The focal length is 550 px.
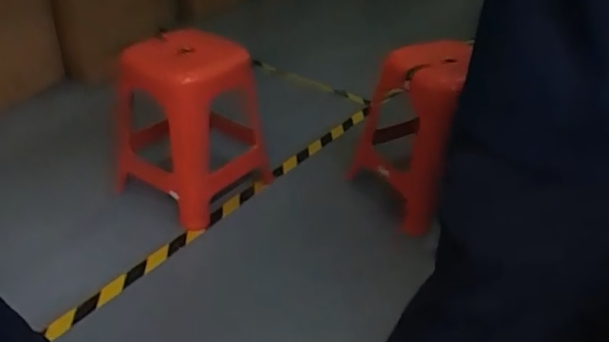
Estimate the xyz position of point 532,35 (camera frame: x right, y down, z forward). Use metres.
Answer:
(0.188, -0.112, 0.454)

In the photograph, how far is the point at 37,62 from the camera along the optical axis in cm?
179.4

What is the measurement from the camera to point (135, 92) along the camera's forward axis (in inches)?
59.48

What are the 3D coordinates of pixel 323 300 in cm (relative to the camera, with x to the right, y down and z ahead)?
(5.0, 34.1, 144.5)

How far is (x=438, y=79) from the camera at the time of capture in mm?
1475

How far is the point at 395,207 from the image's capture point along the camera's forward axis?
1.58m

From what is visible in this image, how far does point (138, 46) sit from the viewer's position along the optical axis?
4.503 ft

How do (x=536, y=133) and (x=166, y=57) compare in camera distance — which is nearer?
(x=536, y=133)

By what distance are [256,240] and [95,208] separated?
50.1 centimetres

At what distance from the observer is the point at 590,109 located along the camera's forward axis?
51.6 cm

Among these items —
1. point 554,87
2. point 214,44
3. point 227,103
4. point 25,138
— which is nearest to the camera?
point 554,87

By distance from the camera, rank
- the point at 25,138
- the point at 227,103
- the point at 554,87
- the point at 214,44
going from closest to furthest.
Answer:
the point at 554,87
the point at 214,44
the point at 227,103
the point at 25,138

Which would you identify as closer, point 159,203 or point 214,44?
point 214,44

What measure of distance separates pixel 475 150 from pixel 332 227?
3.224 ft

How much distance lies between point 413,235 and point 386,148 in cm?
42.3

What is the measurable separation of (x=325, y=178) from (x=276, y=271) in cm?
36.5

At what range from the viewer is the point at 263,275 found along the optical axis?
148.5 cm

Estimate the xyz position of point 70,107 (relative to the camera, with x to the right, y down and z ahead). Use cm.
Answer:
(-72.8, -19.6, 170.7)

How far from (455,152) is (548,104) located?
0.372 ft

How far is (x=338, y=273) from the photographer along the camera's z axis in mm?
1456

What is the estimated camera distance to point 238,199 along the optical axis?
5.355ft

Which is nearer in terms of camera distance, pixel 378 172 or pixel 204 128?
pixel 204 128

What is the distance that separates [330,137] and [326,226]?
456 millimetres
